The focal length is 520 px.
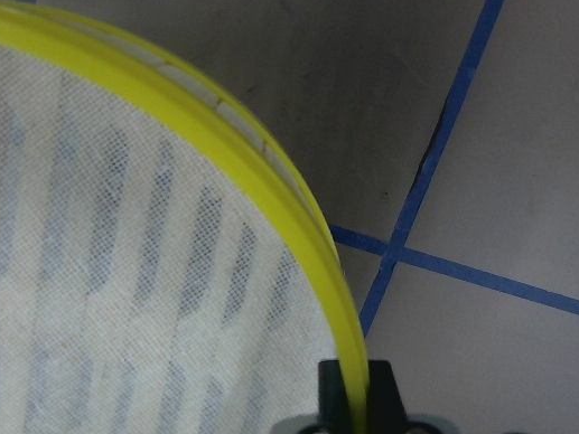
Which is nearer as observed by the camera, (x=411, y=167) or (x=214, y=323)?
(x=214, y=323)

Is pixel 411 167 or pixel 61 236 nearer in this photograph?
pixel 61 236

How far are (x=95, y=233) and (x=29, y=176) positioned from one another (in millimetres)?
24

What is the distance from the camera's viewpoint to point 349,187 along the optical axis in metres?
0.306

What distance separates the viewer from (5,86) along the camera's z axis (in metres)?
0.136

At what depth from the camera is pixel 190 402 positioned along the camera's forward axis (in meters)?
0.173

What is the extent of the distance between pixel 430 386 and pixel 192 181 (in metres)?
0.268

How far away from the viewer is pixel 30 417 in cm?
17.9

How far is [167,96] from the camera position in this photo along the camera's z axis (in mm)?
114

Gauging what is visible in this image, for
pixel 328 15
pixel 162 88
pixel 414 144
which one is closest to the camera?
pixel 162 88

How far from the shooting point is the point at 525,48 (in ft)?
0.923

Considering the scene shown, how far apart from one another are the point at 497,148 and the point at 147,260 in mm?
224

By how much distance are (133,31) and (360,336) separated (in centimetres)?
21.7

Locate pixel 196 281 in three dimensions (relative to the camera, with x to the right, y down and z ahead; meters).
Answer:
(-0.028, 0.020, 0.160)

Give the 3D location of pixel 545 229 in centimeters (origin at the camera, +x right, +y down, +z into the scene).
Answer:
(16.0, 0.8, 31.6)

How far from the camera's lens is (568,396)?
13.95 inches

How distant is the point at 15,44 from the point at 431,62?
0.742 ft

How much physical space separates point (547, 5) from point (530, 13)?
0.010 meters

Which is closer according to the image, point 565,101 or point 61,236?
point 61,236

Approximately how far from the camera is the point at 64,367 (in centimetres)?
17.1

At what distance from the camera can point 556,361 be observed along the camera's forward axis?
0.345m

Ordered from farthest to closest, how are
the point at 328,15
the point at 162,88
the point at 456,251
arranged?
1. the point at 456,251
2. the point at 328,15
3. the point at 162,88

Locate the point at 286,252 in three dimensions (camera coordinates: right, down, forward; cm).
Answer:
(-0.1, 1.0, 15.3)
